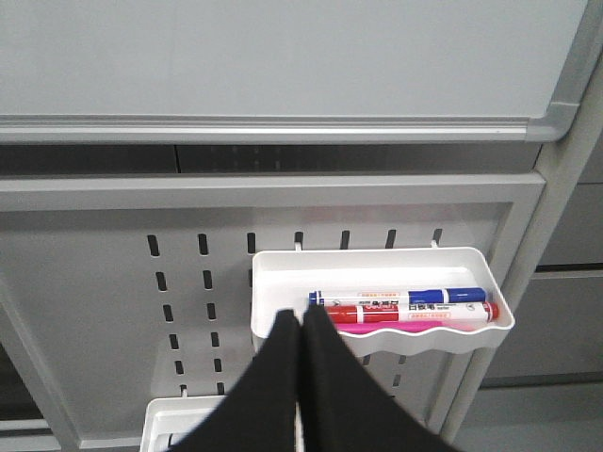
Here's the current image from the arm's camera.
**Depth to the perforated panel at column 114, row 283, please. A rough figure will do. Answer in a sentence.**
It's 16 inches away.

**From the camera, how far is the blue marker? A rough figure will do. Tell me briefly.**
Approximately 15 inches.

**Point column 88, row 402 or point column 367, row 82: which one is farther away from the camera? Answer in a sentence.**
Point column 88, row 402 is further away.

**Point to a white tray, then give the depth in inches.**
column 415, row 347, 14 inches

**how far is point column 531, row 195 from the red marker at column 415, row 312 in real life
A rough figure will do. Answer in a sentence.**
They're about 5 inches apart.

